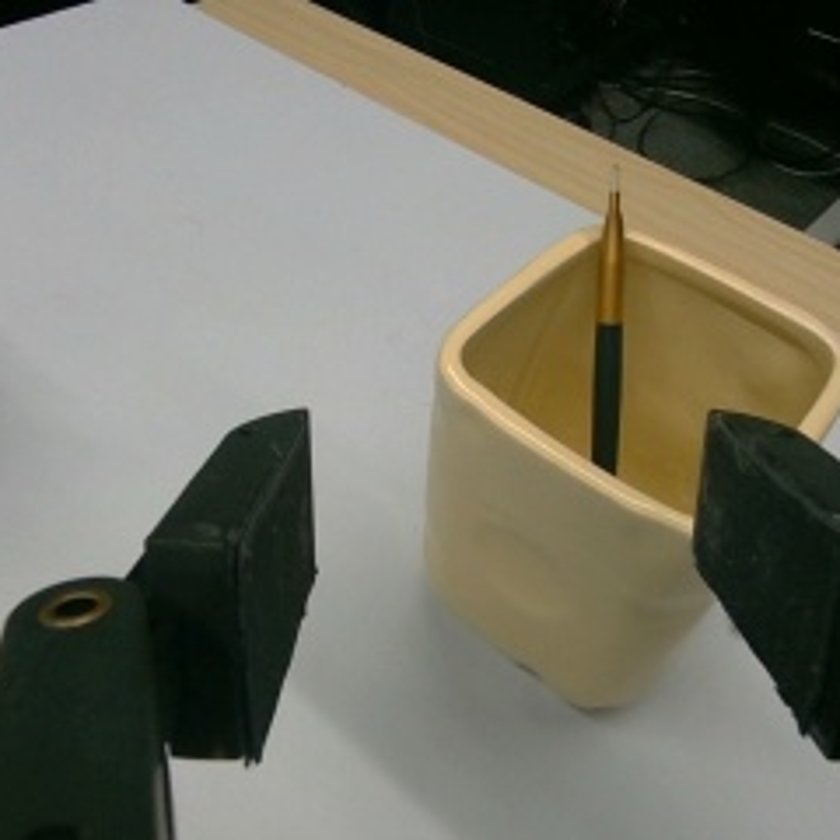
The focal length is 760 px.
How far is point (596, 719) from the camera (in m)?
0.235
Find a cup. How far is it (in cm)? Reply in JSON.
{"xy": [579, 561], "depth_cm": 17.5}
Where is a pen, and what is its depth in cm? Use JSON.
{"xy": [607, 330], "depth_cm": 21.1}
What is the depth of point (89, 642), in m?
0.062
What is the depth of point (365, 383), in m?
0.319
